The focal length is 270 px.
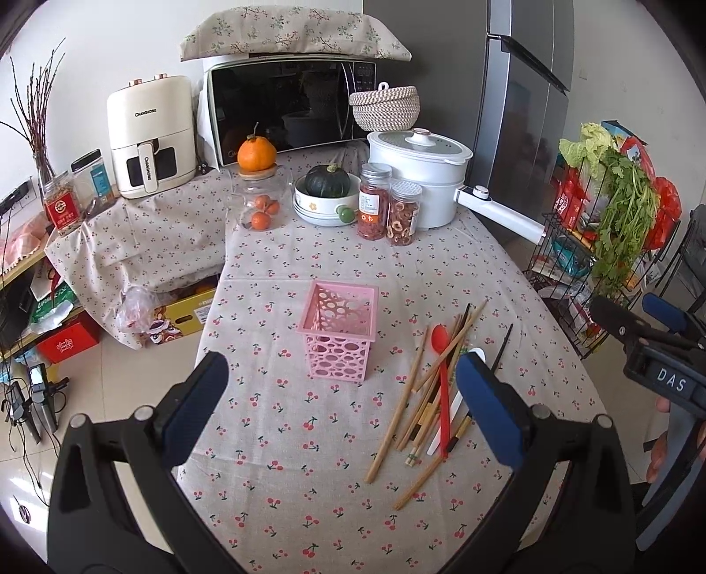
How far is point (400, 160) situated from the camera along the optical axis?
18.55 inches

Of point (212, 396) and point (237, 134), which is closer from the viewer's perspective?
point (212, 396)

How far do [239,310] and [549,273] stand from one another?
689 millimetres

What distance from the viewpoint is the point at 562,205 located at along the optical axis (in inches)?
17.28

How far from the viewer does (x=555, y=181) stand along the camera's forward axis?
1.791 metres

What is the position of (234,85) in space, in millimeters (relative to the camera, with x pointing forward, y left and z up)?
(449, 233, 419)

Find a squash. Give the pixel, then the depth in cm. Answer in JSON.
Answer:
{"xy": [327, 194], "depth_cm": 54.2}

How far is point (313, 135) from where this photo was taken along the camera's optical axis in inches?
25.53

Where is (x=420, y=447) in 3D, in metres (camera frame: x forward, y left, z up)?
(0.251, -0.089, -0.190)

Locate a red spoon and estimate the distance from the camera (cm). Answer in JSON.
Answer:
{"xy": [441, 349], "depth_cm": 34.7}

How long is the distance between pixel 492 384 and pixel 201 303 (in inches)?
29.28

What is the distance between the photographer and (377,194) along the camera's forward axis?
48.0cm

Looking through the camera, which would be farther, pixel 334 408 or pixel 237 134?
pixel 237 134

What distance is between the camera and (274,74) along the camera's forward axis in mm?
480

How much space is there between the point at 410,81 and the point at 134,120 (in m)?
0.806

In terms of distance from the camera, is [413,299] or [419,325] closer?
[419,325]

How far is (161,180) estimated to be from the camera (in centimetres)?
52.2

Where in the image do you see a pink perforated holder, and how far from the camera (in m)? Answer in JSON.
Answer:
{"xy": [340, 336], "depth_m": 0.255}

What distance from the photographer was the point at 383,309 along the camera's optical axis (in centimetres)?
41.4
